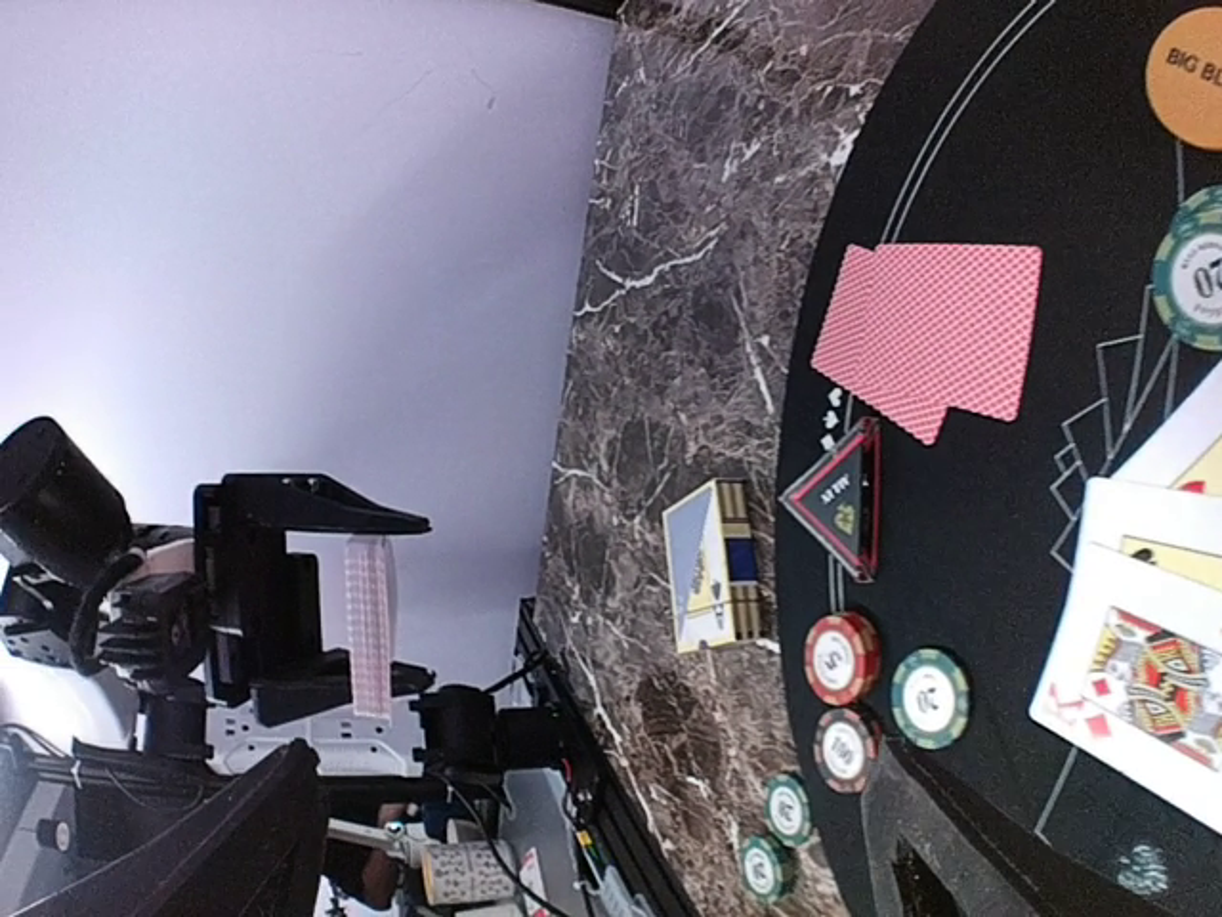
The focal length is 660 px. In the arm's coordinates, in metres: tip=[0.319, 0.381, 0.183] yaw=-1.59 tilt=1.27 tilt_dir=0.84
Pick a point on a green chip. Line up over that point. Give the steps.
Green chip: at (930, 696)
Where the gripper would land: (1099, 668)
Error right in the picture: about -0.073 m
Error up in the picture: about -0.010 m
Picture right, in the arm's axes = (cos(yaw), sin(yaw)) = (cos(-1.59), sin(-1.59)) = (-0.019, -1.000)
Picture up, in the arm's axes = (-sin(yaw), cos(yaw)) = (1.000, -0.019)
Move = error right * picture right + error up * picture up = -0.073 * (-0.019, -1.000) + (-0.010) * (1.000, -0.019) = (-0.009, 0.073) m
New position = tip + move = (0.319, 0.381) + (-0.009, 0.073) = (0.310, 0.454) m
Distance to move = sqrt((-0.009)^2 + 0.073^2) = 0.074 m
Already lined up (within 0.02 m)? 0.074 >= 0.02, so no
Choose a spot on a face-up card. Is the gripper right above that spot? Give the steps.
Face-up card: at (1131, 602)
Where the gripper would land: (1099, 668)
Error right in the picture: about 0.013 m
Error up in the picture: about 0.019 m
Picture right, in the arm's axes = (cos(yaw), sin(yaw)) = (cos(-1.59), sin(-1.59)) = (-0.019, -1.000)
Picture up, in the arm's axes = (-sin(yaw), cos(yaw)) = (1.000, -0.019)
Move = error right * picture right + error up * picture up = 0.013 * (-0.019, -1.000) + 0.019 * (1.000, -0.019) = (0.019, -0.013) m
New position = tip + move = (0.319, 0.381) + (0.019, -0.013) = (0.338, 0.368) m
Distance to move = sqrt(0.019^2 + (-0.013)^2) = 0.023 m
Lined up (within 0.02 m)? 0.023 >= 0.02, so no
